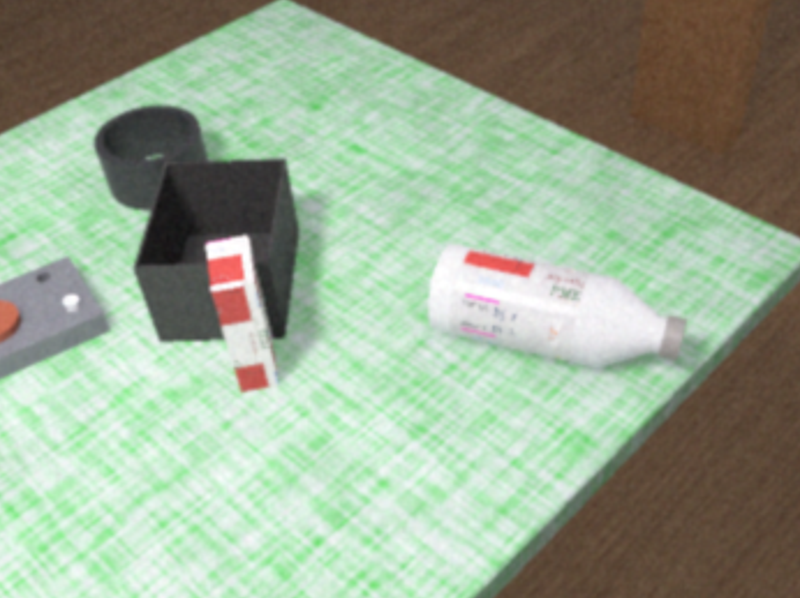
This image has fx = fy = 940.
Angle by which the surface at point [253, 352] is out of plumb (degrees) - 0°
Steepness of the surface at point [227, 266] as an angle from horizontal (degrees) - 0°
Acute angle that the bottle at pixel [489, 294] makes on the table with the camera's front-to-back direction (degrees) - 65°
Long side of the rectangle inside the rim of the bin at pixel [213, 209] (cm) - 12.0 cm
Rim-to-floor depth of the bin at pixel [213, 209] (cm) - 7.3 cm
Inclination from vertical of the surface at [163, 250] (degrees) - 0°
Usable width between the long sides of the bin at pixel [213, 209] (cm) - 9.1 cm
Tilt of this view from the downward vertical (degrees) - 46°
